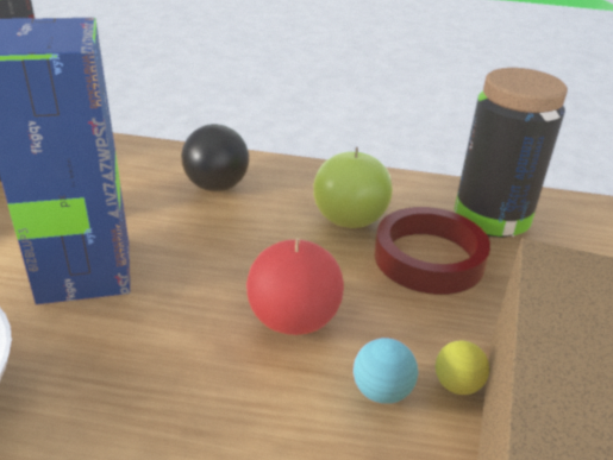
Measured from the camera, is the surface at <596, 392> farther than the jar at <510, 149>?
No.
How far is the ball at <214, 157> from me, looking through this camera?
The ball at <214, 157> is at a depth of 59.2 centimeters.
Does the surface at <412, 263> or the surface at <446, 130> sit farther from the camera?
For the surface at <412, 263> versus the surface at <446, 130>, the deeper object is the surface at <446, 130>.
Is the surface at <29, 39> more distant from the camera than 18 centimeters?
Yes.
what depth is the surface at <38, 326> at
From the lens, the surface at <38, 326> is about 46.9 centimeters away.
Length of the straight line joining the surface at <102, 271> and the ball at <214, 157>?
The real-world distance between the surface at <102, 271> and the ball at <214, 157> is approximately 16.3 centimeters.
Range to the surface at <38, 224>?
The surface at <38, 224> lies at roughly 44.9 centimeters from the camera.
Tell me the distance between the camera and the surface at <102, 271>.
From the lens, the surface at <102, 271> is about 48.4 centimeters away.
